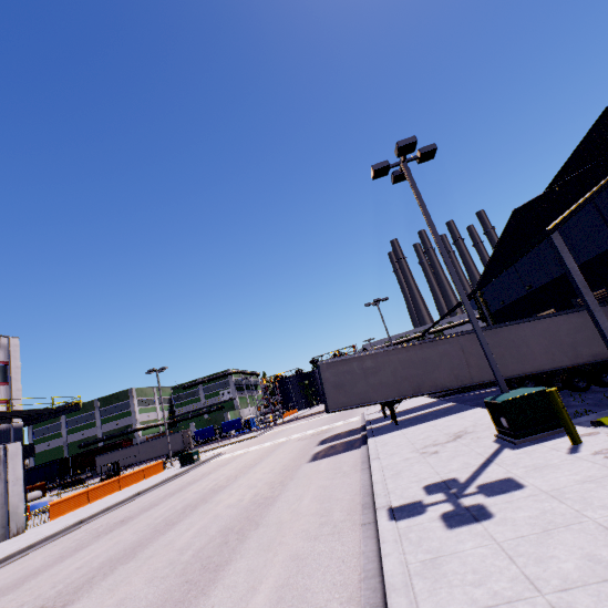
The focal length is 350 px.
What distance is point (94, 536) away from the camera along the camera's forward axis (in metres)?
14.6

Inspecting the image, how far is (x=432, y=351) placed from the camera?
19.3m

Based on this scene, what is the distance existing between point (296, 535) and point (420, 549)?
3.76 m

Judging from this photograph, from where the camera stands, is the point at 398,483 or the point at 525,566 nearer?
the point at 525,566

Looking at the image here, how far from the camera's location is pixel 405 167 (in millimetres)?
13147

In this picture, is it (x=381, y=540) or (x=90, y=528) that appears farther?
(x=90, y=528)

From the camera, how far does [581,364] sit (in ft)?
59.4

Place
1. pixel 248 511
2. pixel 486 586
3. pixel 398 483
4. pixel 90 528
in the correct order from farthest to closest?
pixel 90 528
pixel 248 511
pixel 398 483
pixel 486 586

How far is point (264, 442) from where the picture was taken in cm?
3672

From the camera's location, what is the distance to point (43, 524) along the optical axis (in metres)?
21.0

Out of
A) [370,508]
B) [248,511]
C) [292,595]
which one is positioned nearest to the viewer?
[292,595]

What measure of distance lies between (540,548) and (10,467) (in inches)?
1011

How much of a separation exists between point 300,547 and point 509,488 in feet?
13.9

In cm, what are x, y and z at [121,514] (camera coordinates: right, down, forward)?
(-932, 1068, 1816)

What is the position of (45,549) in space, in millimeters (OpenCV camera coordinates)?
(-10750, 10208, 14808)

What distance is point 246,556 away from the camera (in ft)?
25.7

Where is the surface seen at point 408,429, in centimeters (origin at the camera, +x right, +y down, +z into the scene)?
(477, 573, 1664)

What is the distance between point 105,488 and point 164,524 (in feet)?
56.9

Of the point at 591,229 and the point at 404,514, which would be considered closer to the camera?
the point at 404,514

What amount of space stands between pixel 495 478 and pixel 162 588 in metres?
7.15

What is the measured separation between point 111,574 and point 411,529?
26.6 feet

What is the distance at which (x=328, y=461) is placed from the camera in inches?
632

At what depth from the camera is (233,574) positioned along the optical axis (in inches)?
280
